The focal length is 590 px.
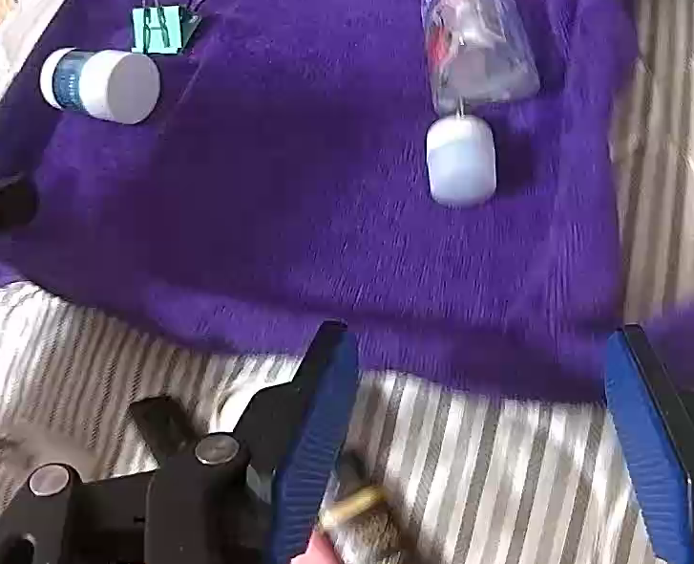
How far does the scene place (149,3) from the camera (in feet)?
1.062

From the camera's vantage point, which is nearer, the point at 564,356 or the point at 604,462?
the point at 564,356

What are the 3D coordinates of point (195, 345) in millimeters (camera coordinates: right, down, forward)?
(-58, 25, 218)

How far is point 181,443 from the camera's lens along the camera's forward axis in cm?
20.3

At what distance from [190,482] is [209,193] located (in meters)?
0.187

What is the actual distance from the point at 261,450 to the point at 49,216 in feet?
0.860

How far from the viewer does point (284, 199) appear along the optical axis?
9.07 inches

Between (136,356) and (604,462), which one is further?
(136,356)

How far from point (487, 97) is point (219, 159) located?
121 millimetres

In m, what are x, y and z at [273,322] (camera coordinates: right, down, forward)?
(-0.022, 0.012, 0.174)

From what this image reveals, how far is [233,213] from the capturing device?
0.238m

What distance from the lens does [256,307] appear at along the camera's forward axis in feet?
0.587

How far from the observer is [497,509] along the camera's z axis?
16.5 centimetres

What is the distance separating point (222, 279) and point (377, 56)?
11.4 cm

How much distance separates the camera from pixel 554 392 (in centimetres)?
14.2

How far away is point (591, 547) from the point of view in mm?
150

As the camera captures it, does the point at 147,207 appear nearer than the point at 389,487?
No

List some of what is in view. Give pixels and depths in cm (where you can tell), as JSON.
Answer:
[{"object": "clear spray bottle", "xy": [474, 40]}, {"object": "teal binder clip", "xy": [164, 28], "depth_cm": 29.0}, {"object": "white cap", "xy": [459, 160], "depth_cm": 18.4}]
